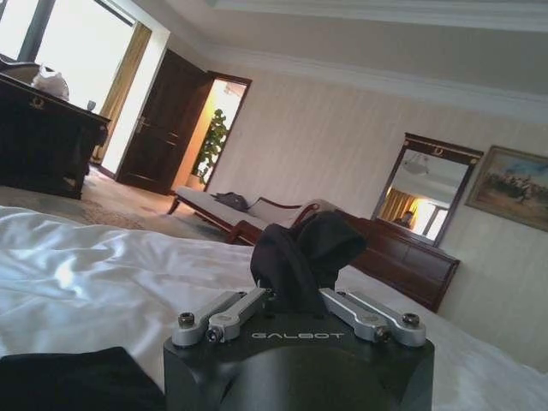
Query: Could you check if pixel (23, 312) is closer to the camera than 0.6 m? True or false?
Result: true
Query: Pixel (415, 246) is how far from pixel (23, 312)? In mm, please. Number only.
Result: 2982
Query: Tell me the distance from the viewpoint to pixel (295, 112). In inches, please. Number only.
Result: 170.4
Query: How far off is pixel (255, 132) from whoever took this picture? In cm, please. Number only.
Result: 460.0
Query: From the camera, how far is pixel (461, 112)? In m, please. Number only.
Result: 3.333
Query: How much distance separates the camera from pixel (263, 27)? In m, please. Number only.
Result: 3.949
